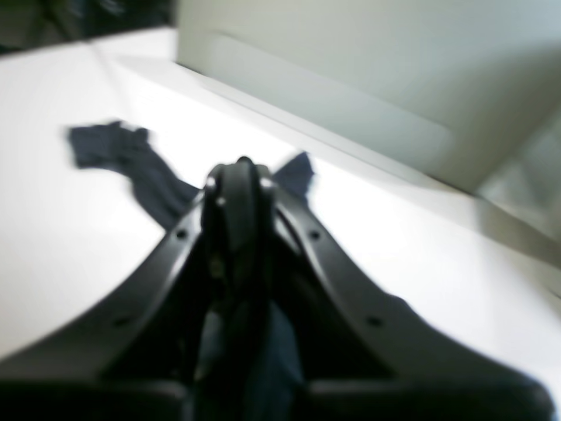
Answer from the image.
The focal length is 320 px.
What's the camera depth reading for the spot at (440, 276)? Use cm.
Answer: 48.2
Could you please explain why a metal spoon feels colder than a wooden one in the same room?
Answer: Metal conducts heat away from your hand faster than wood does.
In this picture, how far from the camera is the spot at (560, 43)? Use cm.
Answer: 54.0
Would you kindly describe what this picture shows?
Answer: A black gripper is over a piece of dark, crumpled fabric on a white surface, with a pale, box-like object behind it.
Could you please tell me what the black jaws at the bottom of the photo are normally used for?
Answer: Gripping and holding things
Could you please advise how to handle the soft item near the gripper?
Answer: Grasp a fold of it securely and lift it slowly so that it doesn't snag or slip.
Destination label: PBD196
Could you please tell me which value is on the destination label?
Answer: PBD196
